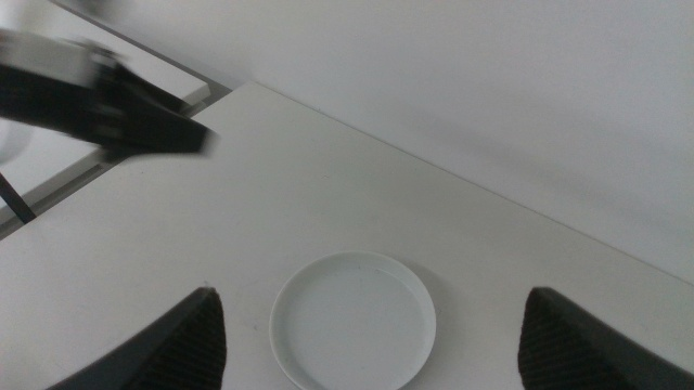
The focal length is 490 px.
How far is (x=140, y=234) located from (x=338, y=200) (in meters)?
0.284

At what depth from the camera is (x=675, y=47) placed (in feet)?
1.498

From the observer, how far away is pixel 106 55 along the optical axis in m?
0.358

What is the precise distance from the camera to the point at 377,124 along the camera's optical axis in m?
0.794

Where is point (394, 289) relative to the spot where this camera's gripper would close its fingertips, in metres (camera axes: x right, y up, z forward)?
(0.060, -0.082, 0.486)

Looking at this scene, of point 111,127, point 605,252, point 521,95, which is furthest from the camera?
point 605,252

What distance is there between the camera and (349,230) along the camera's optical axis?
0.685 meters

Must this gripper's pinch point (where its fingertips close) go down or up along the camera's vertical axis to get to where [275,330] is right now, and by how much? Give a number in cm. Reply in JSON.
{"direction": "down", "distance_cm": 12.0}

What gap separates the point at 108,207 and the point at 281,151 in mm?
275

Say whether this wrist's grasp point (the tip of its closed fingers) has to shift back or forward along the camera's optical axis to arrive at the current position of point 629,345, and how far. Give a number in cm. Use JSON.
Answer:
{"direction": "back", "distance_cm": 3.0}

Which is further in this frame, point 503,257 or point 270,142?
point 270,142

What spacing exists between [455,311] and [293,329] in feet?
0.640

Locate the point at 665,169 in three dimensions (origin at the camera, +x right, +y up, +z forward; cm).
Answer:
(35.3, 3.0, 53.4)

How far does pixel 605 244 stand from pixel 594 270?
0.170 feet

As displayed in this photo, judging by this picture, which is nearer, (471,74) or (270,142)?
(471,74)

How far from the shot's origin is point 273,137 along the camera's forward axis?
0.842 m

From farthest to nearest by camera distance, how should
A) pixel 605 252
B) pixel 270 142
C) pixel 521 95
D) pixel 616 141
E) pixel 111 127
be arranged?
pixel 270 142
pixel 605 252
pixel 521 95
pixel 616 141
pixel 111 127

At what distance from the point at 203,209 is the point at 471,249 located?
385mm

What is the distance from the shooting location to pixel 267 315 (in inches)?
23.25

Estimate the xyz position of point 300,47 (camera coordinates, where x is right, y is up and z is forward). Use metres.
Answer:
(-0.063, 0.244, 0.795)

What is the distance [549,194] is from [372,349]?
12.64 inches

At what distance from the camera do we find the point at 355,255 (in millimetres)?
632

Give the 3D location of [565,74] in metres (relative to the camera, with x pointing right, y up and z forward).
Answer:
(0.249, 0.136, 0.543)

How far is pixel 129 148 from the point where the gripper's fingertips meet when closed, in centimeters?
25.4

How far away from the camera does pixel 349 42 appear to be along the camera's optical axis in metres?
0.722

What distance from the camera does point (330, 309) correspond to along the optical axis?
0.587 metres

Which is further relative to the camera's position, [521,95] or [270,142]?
[270,142]
